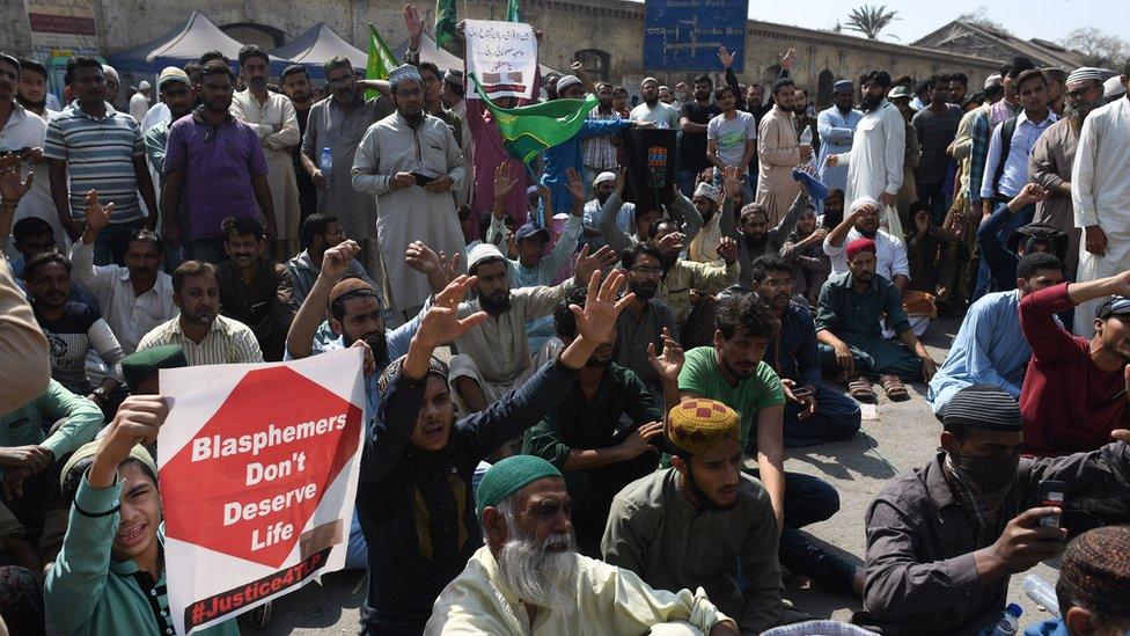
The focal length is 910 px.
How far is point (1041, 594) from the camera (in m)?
3.055
